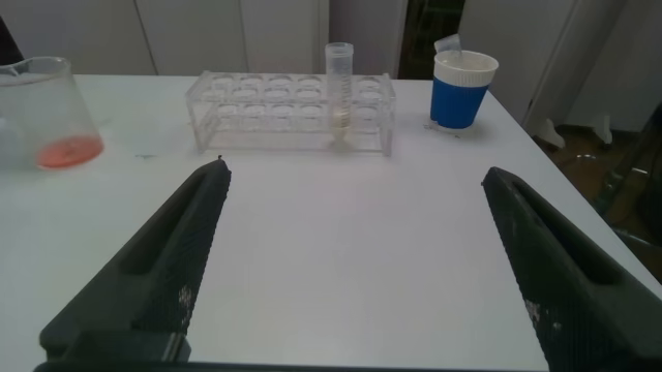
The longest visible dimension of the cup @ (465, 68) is 10.1cm.
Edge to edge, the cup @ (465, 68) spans 6.4cm.
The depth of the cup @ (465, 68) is 43.2cm.
